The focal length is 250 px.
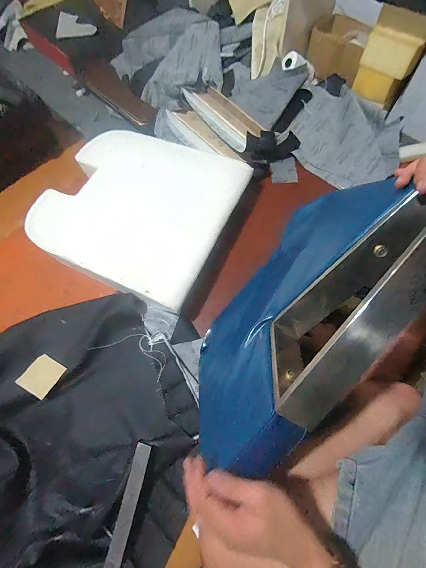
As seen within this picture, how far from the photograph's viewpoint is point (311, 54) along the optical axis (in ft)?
3.152

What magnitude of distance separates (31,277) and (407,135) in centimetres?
141.3

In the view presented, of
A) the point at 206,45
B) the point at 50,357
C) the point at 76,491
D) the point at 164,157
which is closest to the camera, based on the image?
the point at 76,491

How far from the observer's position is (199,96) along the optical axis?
93.8cm

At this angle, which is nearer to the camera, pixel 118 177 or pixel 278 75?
pixel 118 177

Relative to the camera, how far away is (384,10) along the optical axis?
67.9 cm

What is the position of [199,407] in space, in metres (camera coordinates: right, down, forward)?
(-0.032, 0.285, 0.576)

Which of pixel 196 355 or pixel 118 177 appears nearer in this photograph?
pixel 196 355

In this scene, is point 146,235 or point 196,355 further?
point 146,235

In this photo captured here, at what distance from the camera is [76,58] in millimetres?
1108

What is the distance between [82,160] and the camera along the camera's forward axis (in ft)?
2.620

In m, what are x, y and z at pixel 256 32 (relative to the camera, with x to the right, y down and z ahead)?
(0.162, -0.930, 0.926)

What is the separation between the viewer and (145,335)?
2.123 feet

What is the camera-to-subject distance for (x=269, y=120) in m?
0.932

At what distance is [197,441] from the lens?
0.535 m

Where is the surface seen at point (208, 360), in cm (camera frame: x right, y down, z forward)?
(-1.0, 19.2, 62.6)

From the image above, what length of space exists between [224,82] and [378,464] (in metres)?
1.259

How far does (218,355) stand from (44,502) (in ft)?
1.551

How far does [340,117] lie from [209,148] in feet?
1.561

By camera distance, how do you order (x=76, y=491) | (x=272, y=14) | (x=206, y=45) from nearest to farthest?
1. (x=76, y=491)
2. (x=272, y=14)
3. (x=206, y=45)

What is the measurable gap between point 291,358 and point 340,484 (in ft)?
0.878

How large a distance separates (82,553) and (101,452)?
0.164 metres

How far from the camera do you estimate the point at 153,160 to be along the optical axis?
0.793 meters
